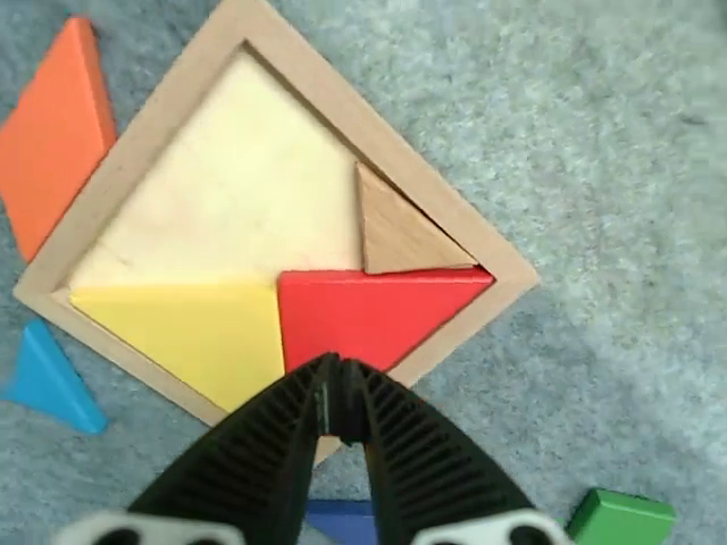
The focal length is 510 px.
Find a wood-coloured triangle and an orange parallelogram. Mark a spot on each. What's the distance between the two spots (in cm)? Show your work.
Wood-coloured triangle: at (402, 233), depth ~ 15.5 cm
Orange parallelogram: at (51, 136), depth ~ 14.1 cm
Gap in the image plane ~ 10.0 cm
Depth gap = 15.5 - 14.1 = 1.4 cm
Distance = sqrt(gap in the image plane**2 + depth gap**2) = sqrt(10.0**2 + 1.4**2) = 10.1 cm
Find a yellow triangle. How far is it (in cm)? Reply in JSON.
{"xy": [187, 335], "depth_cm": 16.8}
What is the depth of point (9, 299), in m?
0.17
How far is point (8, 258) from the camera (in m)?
0.17
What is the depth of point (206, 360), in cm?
17.2
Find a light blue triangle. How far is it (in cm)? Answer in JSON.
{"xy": [46, 379], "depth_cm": 17.7}
